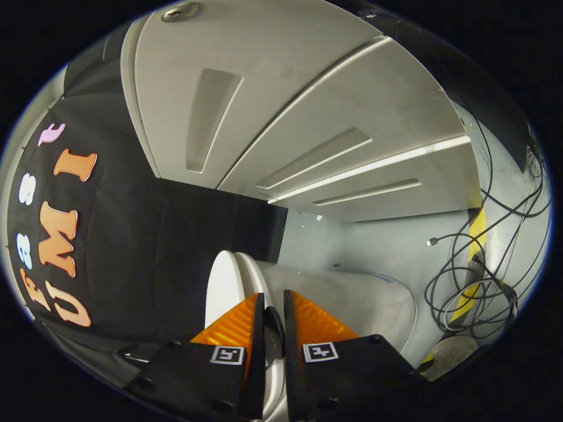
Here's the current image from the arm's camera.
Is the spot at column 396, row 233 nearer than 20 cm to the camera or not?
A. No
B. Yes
A. No

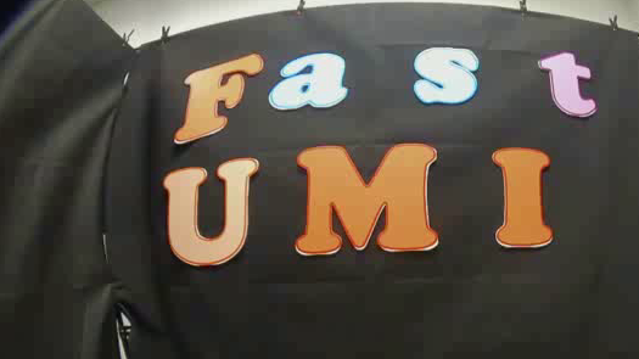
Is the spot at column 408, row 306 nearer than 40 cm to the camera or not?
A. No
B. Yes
A. No

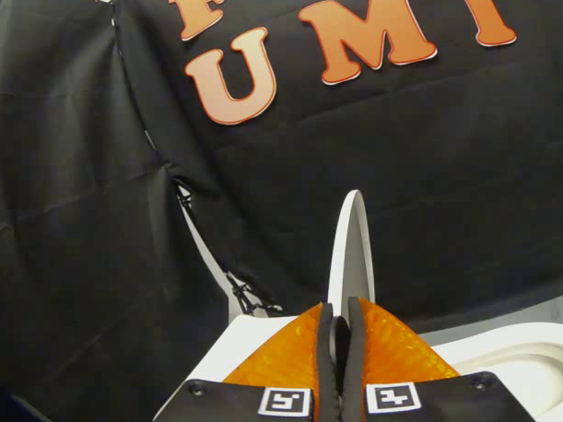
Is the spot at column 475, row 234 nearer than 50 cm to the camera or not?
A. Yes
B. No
B. No

